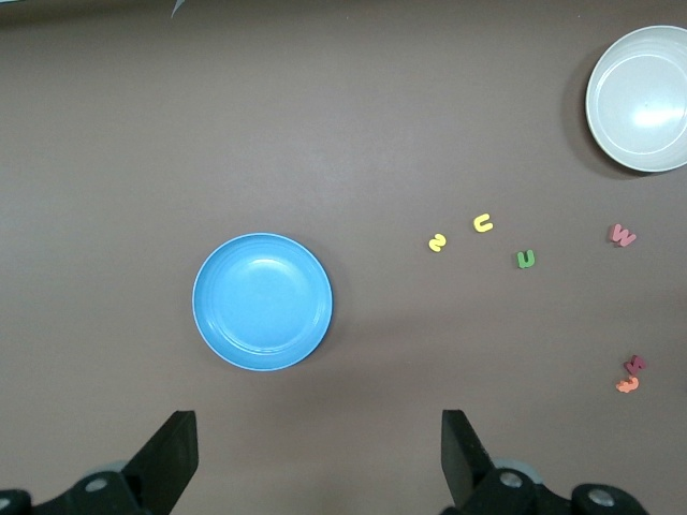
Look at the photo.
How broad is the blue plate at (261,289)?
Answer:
About 19.8 centimeters
